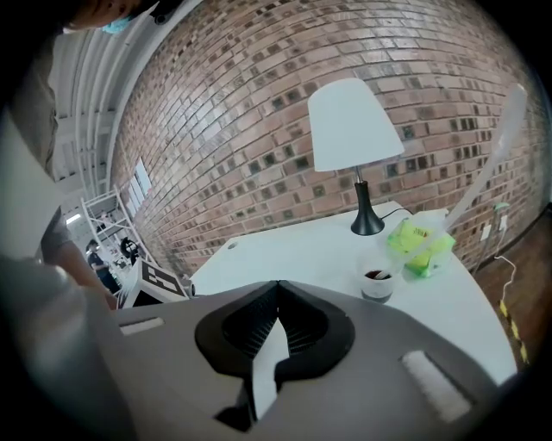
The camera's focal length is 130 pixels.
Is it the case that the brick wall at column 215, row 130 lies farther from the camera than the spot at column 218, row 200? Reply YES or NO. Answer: NO.
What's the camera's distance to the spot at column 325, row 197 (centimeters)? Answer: That's 47.3 centimeters.
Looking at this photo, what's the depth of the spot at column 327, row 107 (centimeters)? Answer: It's about 19.4 centimeters away.
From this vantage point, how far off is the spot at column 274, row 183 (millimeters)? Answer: The spot at column 274, row 183 sits about 510 millimeters away.
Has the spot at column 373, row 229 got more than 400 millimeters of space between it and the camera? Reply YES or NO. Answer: NO.
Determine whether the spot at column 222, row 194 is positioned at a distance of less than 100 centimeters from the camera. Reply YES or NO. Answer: YES.
